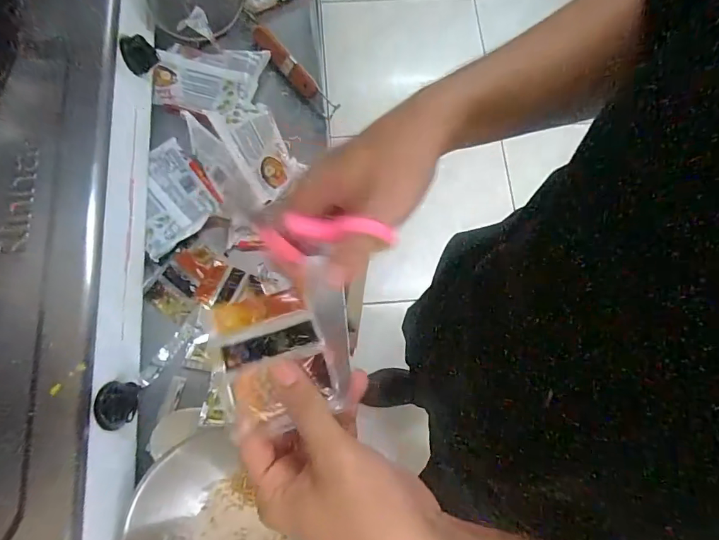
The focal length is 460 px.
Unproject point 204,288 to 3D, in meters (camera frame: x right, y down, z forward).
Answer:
(-0.190, 0.023, 0.559)

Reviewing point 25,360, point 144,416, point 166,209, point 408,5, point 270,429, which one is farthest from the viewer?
point 408,5

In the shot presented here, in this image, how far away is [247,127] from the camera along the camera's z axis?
0.553 m

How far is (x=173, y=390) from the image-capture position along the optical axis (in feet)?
1.734

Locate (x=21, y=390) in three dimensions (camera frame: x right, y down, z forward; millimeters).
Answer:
(-324, 115, 438)

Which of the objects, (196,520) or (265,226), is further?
(265,226)

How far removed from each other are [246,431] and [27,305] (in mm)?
335

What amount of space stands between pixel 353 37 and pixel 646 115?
1.638 m

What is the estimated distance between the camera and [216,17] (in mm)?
717

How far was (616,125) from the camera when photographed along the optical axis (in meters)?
0.343

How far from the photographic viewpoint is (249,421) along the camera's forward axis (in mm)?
267

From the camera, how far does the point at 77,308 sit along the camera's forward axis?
48.4 centimetres

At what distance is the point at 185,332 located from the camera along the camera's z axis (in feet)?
1.798

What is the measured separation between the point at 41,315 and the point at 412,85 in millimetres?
1766

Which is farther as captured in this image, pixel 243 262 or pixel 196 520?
pixel 243 262

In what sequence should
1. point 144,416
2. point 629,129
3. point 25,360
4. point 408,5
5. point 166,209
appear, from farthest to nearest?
point 408,5 > point 166,209 > point 144,416 > point 25,360 > point 629,129

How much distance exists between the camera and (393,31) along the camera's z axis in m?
1.758

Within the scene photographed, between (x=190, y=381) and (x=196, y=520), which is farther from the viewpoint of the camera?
(x=190, y=381)

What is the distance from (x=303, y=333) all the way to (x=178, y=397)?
320 millimetres

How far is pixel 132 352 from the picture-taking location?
20.85 inches

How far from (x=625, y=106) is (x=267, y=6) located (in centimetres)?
55.1

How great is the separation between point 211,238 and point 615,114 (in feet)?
1.478

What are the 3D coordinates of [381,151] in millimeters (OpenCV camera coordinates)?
(14, -73, 283)
